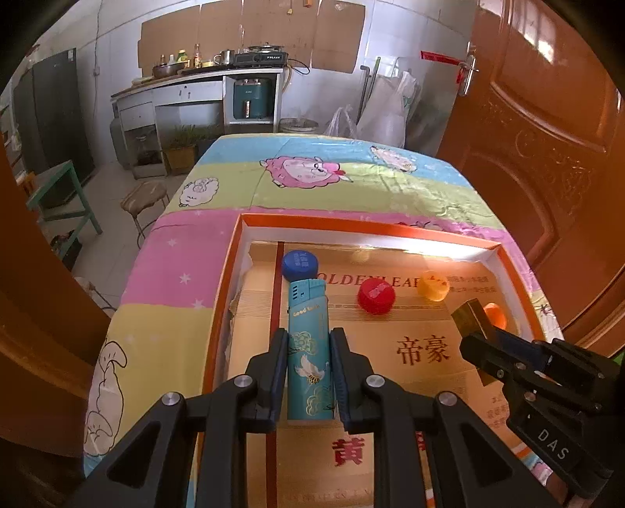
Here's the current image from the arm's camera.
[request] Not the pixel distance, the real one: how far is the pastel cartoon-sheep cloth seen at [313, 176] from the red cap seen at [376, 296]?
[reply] approx 21.5 cm
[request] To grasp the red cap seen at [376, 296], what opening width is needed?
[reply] 3.0 cm
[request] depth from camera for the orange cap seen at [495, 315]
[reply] 17.7 cm.
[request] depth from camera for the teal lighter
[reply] Close to 11.8 cm.
